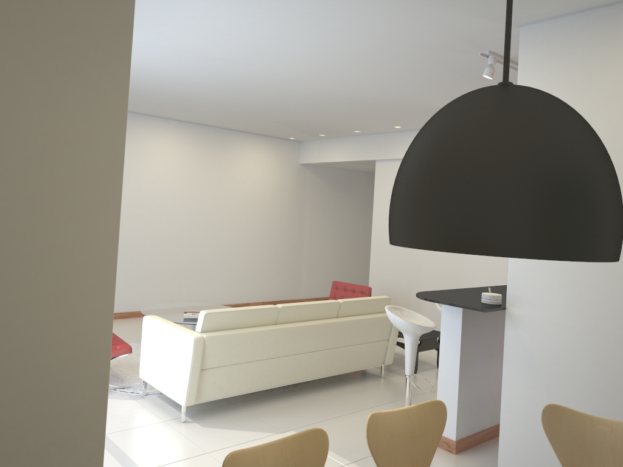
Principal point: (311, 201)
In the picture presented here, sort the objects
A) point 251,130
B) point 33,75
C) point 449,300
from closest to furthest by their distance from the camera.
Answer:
point 33,75
point 449,300
point 251,130

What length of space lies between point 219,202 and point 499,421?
608 centimetres

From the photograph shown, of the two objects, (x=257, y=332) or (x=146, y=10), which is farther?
(x=257, y=332)

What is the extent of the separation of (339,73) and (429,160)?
4.22 meters

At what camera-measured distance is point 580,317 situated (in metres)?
3.37

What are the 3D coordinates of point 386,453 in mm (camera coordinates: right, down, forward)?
(341, 1142, 2444)

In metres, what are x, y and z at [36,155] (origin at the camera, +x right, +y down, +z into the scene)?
(-1.08, -0.18, 2.12)

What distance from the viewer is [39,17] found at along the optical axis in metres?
2.12

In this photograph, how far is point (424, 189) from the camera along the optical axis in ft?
4.30

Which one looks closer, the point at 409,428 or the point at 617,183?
the point at 617,183

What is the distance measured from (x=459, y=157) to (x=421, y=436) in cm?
181

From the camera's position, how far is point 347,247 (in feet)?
37.7

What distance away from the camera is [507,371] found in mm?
3714

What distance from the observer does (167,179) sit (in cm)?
874

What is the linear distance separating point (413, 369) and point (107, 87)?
345cm

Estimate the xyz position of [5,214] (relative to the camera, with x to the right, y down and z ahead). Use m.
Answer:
(-1.17, 0.05, 2.06)

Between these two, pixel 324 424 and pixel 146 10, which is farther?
pixel 324 424

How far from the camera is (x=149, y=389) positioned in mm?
5164

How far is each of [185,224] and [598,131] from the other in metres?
6.88

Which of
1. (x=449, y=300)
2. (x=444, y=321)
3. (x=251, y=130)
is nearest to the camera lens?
(x=449, y=300)

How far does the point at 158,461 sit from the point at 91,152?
2492 millimetres

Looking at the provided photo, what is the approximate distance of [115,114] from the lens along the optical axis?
2.33 meters

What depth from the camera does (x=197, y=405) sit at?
4.83 m
